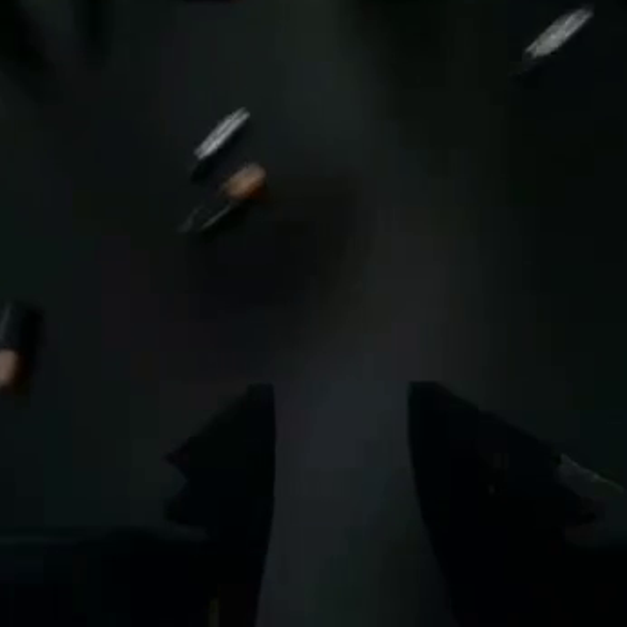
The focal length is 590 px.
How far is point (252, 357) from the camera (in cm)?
28.8
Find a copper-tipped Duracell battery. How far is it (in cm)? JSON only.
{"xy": [15, 325], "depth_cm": 31.8}
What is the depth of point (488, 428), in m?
0.09
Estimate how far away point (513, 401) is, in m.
0.25
